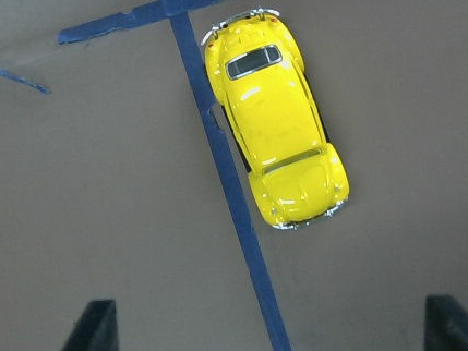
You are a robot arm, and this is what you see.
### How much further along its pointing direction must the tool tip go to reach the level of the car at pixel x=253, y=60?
87 mm.

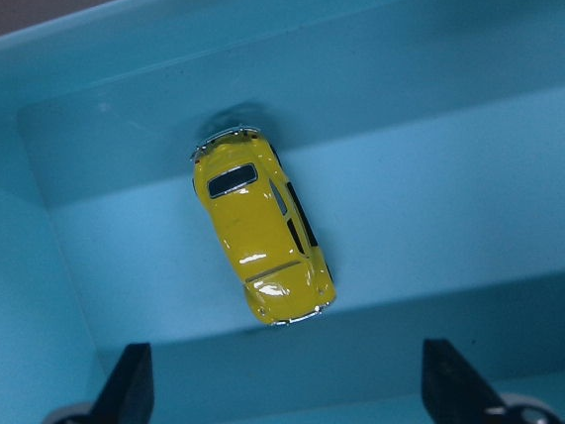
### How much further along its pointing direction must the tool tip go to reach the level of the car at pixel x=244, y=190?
67 mm.

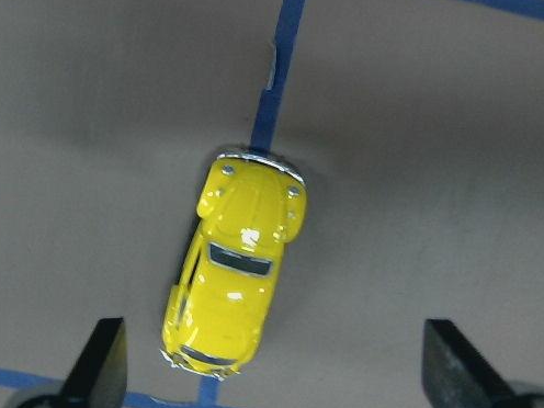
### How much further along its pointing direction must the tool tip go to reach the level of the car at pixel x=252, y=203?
66 mm.

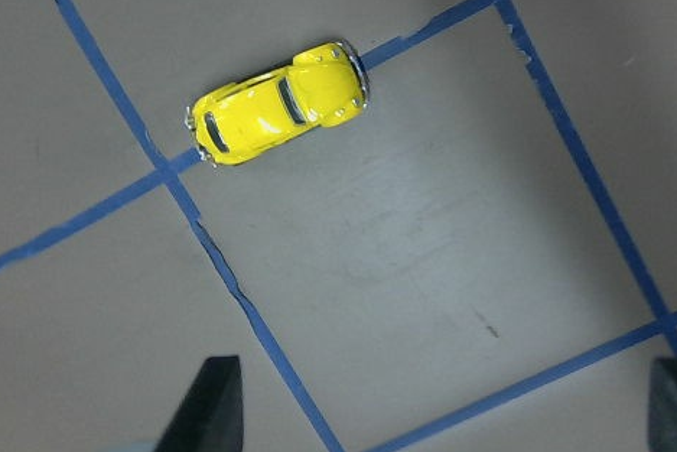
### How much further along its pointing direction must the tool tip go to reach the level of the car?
239 mm.

